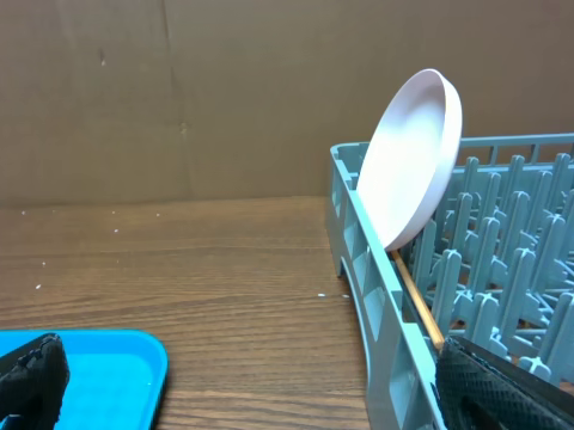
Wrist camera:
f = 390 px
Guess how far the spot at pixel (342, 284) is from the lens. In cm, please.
42.7 centimeters
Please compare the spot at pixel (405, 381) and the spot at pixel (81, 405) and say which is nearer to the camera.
The spot at pixel (405, 381)
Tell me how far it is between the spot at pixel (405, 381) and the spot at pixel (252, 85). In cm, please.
45.7 centimeters
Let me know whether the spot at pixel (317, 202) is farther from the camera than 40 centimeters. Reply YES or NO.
YES
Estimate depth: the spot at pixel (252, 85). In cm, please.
56.1 centimeters
